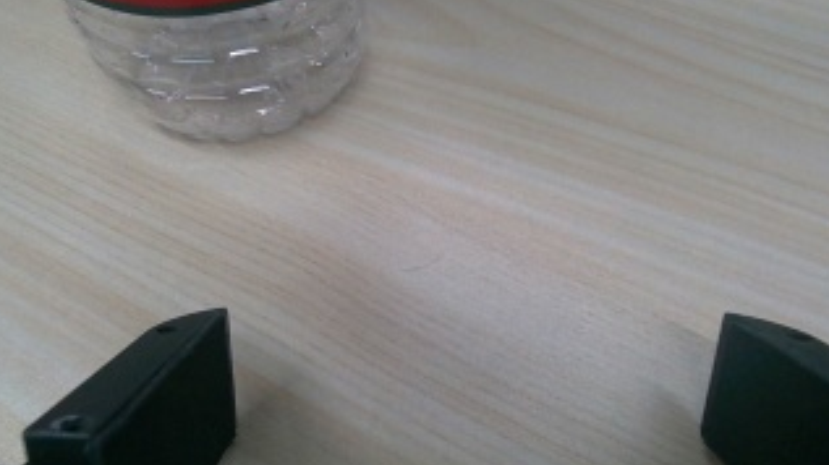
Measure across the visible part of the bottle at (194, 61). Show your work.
Physical size ≈ 5.5 cm
Endpoints: (98, 61), (356, 61)
Size in the image = 356 - 98 = 258 px
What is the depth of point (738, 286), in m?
0.116
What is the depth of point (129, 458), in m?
0.059
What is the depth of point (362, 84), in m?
0.142
